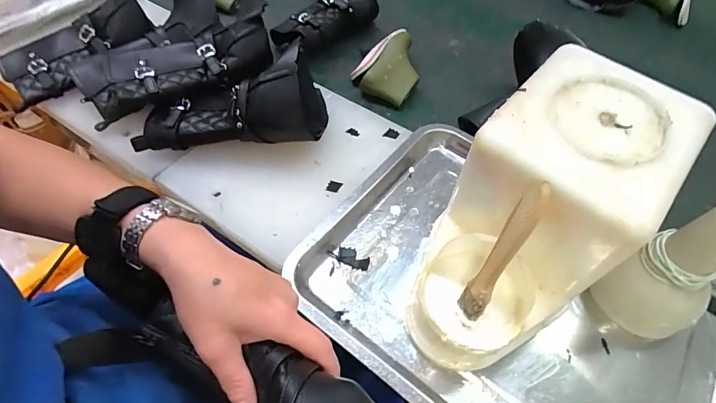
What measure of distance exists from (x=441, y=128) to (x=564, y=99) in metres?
0.20

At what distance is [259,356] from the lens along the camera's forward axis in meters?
0.27

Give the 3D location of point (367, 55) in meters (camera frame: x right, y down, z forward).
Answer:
(0.015, -0.238, 0.643)

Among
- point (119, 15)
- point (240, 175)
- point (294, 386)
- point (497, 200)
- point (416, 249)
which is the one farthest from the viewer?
point (119, 15)

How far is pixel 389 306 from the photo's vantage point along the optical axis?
1.233ft

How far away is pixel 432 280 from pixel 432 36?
513 millimetres

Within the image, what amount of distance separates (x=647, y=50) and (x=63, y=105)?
104.4 centimetres

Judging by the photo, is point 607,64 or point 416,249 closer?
point 607,64

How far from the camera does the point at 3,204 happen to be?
0.936 ft

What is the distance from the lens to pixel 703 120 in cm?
28.9

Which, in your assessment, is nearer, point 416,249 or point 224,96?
point 416,249

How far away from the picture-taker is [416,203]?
17.61 inches

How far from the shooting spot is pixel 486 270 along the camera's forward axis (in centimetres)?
29.5

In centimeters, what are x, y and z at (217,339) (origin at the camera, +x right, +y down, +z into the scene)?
(-8.7, 8.5, 25.0)

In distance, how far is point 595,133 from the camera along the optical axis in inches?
11.06

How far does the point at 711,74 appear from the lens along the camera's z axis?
766 mm

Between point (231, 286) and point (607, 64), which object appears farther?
point (607, 64)

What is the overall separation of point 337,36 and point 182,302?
510 mm

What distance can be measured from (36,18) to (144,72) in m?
0.29

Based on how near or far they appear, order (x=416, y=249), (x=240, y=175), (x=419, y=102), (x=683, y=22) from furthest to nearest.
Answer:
(x=683, y=22)
(x=419, y=102)
(x=240, y=175)
(x=416, y=249)

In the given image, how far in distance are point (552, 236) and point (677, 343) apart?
0.673 ft

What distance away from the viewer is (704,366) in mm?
358

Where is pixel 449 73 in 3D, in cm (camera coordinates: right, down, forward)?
(15.5, -21.6, 66.5)
